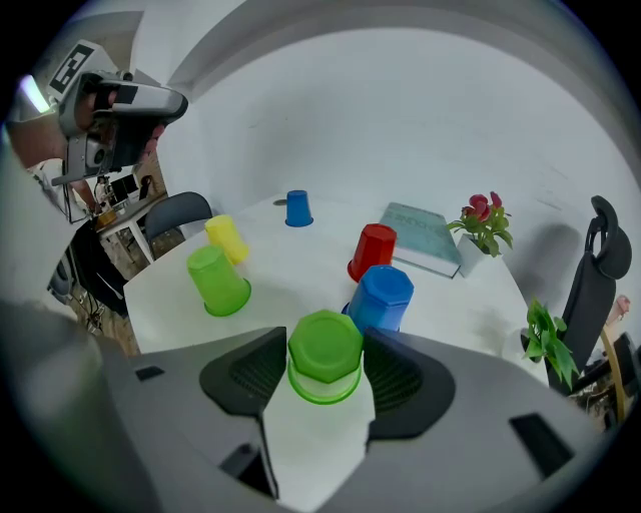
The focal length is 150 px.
Question: please estimate depth for the spot at pixel (325, 374)
Use centimeters. Digits only.
Answer: 7.2

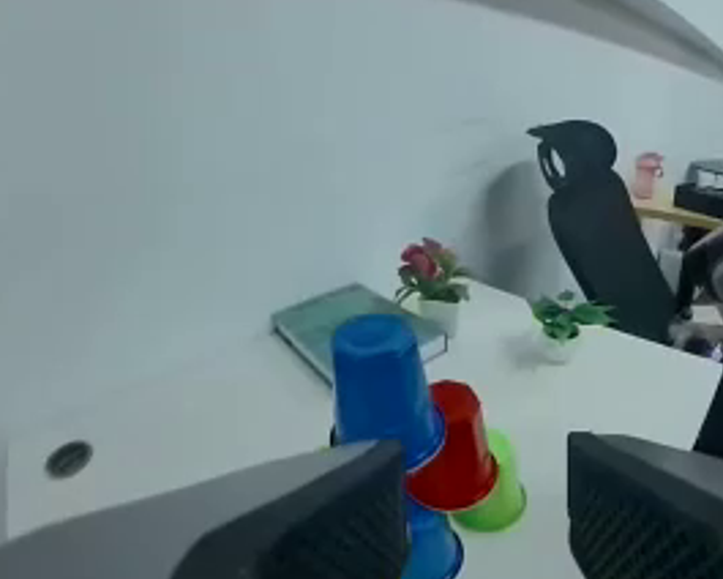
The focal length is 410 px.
Question: please estimate depth for the spot at pixel (132, 375)
Use centimeters. Digits only.
Answer: 61.1

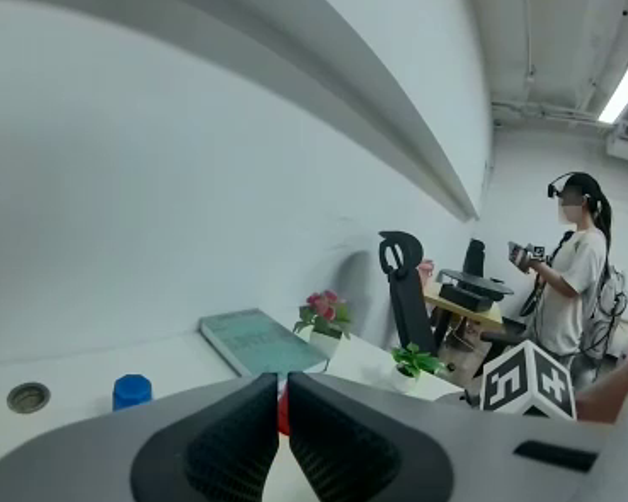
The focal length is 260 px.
Question: please estimate depth for the spot at pixel (261, 342)
Use centimeters. Digits only.
Answer: 50.5

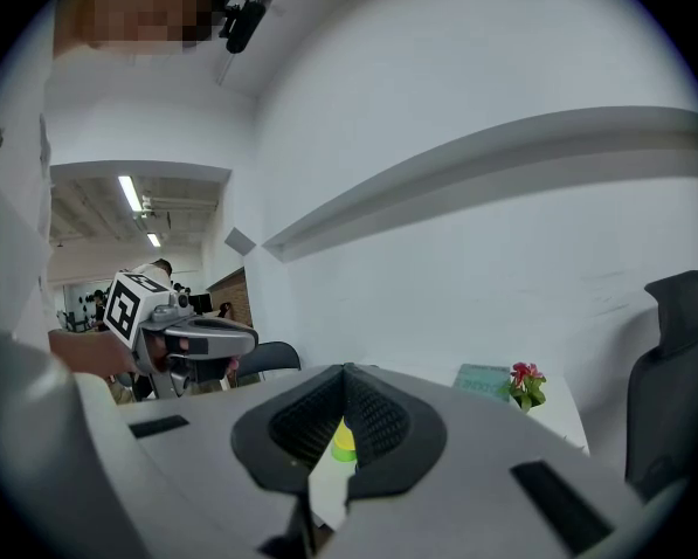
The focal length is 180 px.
Question: please estimate depth for the spot at pixel (216, 199)
Use centimeters. Digits only.
Answer: 247.8

